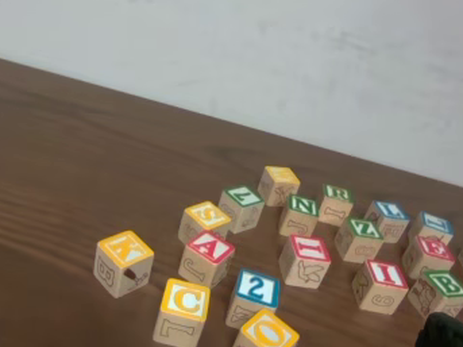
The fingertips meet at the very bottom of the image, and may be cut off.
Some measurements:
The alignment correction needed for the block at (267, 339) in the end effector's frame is 0.041 m to the right and 0.133 m down.
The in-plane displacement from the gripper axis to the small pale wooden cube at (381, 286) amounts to 0.140 m to the right and 0.151 m down.
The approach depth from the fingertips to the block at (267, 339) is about 0.130 m.
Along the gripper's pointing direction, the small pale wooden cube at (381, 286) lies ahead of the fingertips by 0.202 m.
